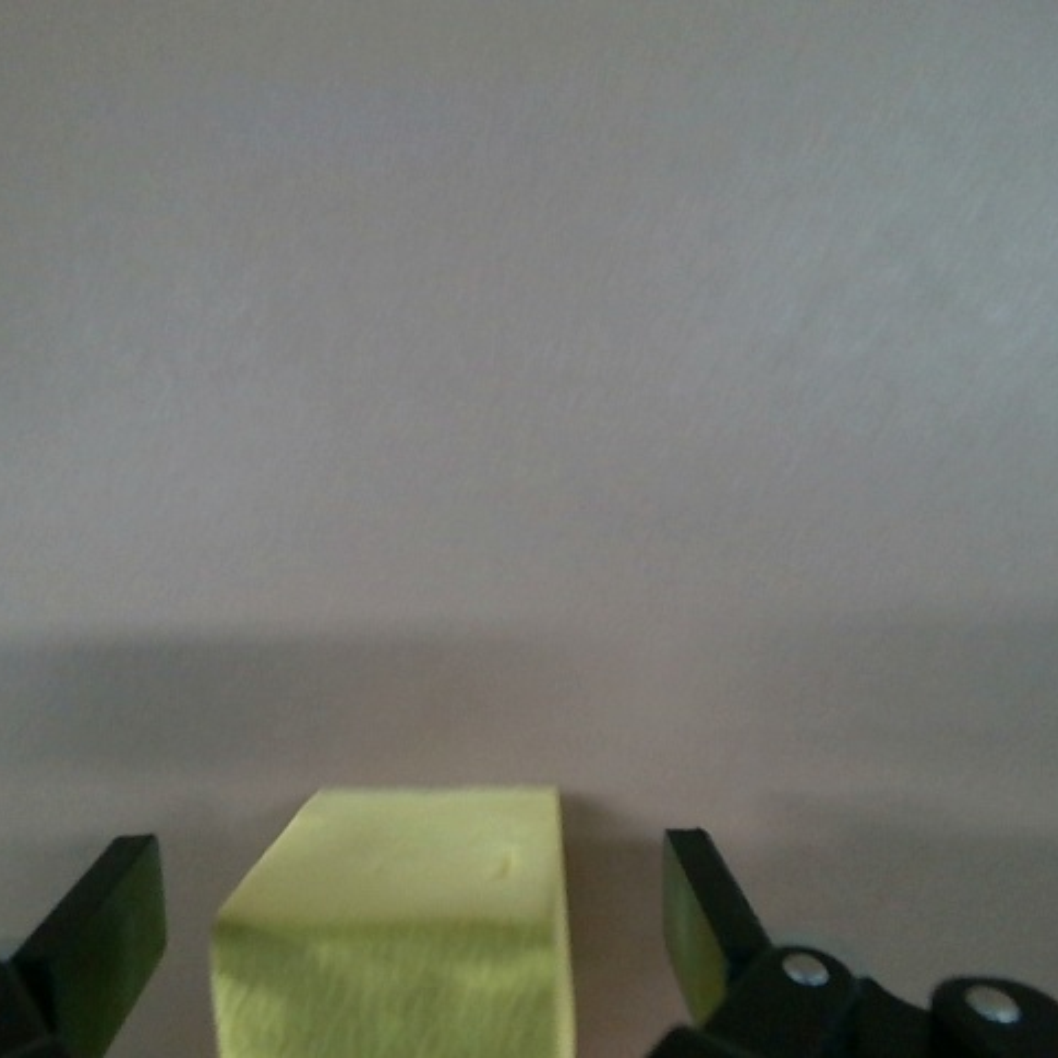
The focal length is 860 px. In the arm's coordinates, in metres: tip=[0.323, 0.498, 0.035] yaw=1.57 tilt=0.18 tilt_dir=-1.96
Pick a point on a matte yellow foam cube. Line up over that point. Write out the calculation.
Matte yellow foam cube: at (397, 929)
Spot straight below the gripper: (416, 842)
Error right in the picture ≈ 0.004 m
Error up in the picture ≈ -0.001 m
Picture right, in the arm's axes = (cos(yaw), sin(yaw)) = (cos(1.57), sin(1.57)) = (0.001, 1.000)
Picture up, in the arm's axes = (-sin(yaw), cos(yaw)) = (-1.000, 0.001)
Move = error right × picture right + error up × picture up = 0.004 × (0.001, 1.000) + (-0.001) × (-1.000, 0.001) = (0.001, 0.004) m
Goal = tip + move = (0.323, 0.498) + (0.001, 0.004) = (0.324, 0.502) m
Distance to move = √(0.001² + 0.004²) = 0.004 m
Lined up before the move (within 0.02 m)? 0.004 < 0.02, so yes
